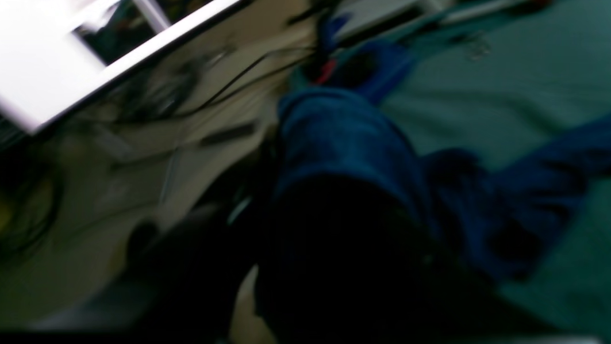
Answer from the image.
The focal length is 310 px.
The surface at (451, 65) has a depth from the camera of 53.2 centimetres.
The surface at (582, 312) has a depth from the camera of 32.1 centimetres.
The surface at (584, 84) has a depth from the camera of 43.5 centimetres.
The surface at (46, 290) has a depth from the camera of 62.9 centimetres.
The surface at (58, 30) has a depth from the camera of 44.5 centimetres.
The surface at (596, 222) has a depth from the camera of 35.2 centimetres.
